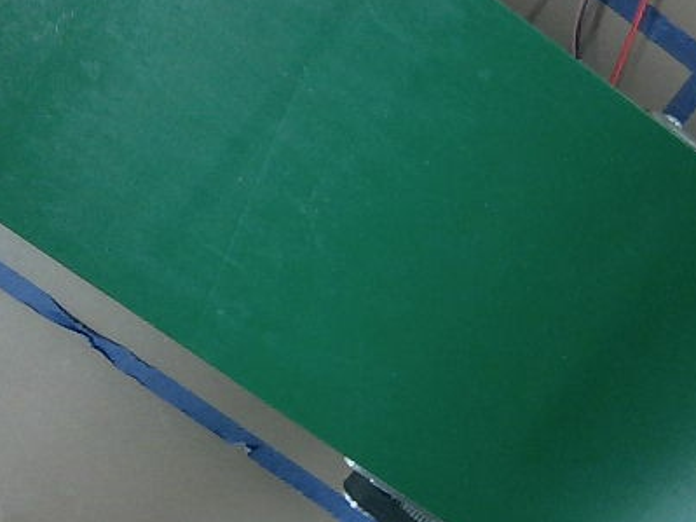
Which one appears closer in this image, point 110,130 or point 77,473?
point 110,130

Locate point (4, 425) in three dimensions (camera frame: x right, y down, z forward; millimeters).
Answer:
(-151, 72, 358)

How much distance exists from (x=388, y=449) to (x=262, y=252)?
0.079 metres

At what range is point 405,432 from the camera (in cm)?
27.2

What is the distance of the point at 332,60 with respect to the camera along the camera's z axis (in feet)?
0.821

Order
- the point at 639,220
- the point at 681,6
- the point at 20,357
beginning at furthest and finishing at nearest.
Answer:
the point at 20,357 → the point at 681,6 → the point at 639,220

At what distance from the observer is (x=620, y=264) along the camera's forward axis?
10.14 inches

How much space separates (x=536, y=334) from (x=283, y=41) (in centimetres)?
12.4

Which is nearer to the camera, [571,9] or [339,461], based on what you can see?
[571,9]

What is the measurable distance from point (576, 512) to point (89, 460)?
210 mm

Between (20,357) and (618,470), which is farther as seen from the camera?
(20,357)

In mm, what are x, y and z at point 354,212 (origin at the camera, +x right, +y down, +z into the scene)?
(2, -16, 260)

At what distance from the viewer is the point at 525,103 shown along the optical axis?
0.815 feet

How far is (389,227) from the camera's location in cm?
26.0

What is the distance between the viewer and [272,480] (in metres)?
0.358

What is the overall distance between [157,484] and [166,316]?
12.5 centimetres

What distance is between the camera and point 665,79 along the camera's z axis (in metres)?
0.315

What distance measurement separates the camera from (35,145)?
26.0 cm

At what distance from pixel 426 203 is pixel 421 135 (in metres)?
0.022

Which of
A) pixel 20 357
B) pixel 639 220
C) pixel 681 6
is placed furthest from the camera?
pixel 20 357

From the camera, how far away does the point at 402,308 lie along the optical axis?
0.869 ft

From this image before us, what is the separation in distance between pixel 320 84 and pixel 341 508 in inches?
7.71

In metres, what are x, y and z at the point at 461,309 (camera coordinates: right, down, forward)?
(0.037, 0.016, 0.264)
